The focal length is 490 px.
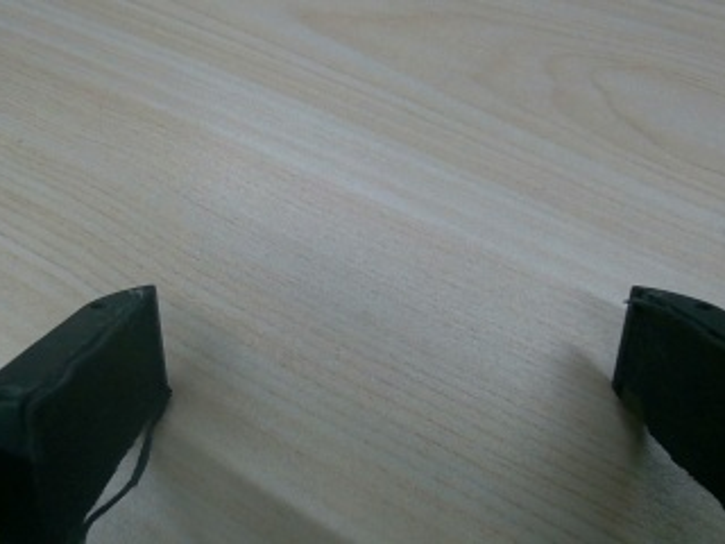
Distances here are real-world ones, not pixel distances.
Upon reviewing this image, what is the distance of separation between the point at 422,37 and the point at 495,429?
114mm

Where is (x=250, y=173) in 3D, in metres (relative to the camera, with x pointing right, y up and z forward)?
(-0.028, 0.025, 0.124)

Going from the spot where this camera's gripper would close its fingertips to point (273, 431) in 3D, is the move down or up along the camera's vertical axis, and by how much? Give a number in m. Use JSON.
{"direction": "down", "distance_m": 0.025}

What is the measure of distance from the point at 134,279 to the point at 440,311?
0.226 feet

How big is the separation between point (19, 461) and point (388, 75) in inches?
4.94

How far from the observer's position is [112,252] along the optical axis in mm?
112

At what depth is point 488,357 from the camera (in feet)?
0.339

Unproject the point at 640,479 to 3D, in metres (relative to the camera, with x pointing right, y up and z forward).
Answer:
(0.052, -0.039, 0.093)

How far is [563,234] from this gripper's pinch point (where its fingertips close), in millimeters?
46

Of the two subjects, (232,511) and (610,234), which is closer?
(232,511)

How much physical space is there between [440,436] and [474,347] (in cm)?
2.0

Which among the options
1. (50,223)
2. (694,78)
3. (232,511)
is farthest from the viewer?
(694,78)

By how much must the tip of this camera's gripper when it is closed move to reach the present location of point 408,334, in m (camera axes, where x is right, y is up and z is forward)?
(0.005, -0.007, -0.007)

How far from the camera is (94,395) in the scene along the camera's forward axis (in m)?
0.063

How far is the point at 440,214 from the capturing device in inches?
4.70

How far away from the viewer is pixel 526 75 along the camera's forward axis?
0.142 metres

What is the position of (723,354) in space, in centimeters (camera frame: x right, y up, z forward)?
(4.7, -1.1, 6.6)

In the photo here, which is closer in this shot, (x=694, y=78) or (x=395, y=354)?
(x=395, y=354)

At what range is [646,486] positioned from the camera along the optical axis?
9.3 cm

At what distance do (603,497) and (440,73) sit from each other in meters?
0.113

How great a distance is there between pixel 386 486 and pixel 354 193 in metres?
0.066

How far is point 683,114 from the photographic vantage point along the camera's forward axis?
0.136 m

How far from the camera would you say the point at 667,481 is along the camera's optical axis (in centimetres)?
9.3

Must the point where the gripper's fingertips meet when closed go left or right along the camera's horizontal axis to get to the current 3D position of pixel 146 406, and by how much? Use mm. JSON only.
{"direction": "left", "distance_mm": 39}

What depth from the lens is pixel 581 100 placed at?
138 mm

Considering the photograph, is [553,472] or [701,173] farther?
[701,173]

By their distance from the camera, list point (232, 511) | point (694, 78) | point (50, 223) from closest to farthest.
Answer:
point (232, 511) < point (50, 223) < point (694, 78)
